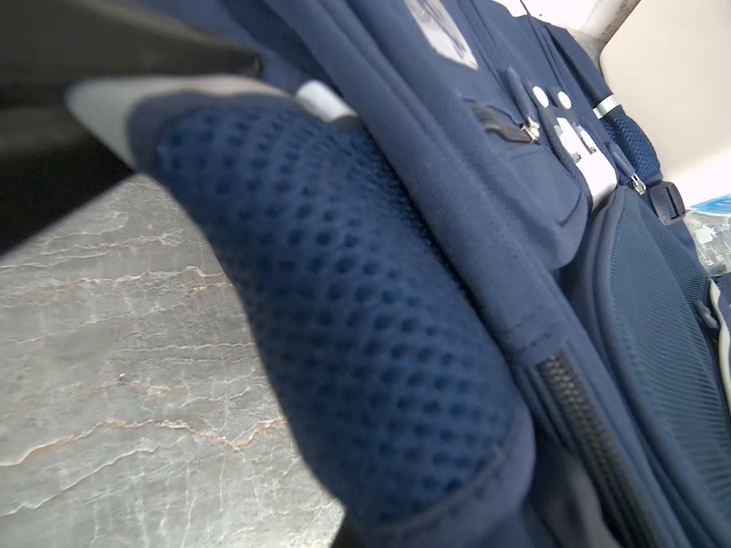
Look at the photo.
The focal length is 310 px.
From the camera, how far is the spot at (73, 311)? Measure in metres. Depth: 0.196m.
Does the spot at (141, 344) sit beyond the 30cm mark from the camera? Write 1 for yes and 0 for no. 0
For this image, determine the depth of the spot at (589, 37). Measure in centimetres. Somewhere near 35.4cm.
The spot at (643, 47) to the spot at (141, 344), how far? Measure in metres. Roughly 0.483m in a straight line.
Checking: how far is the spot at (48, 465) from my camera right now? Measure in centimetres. 17.6cm, roughly.
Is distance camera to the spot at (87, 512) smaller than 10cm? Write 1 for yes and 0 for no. 0
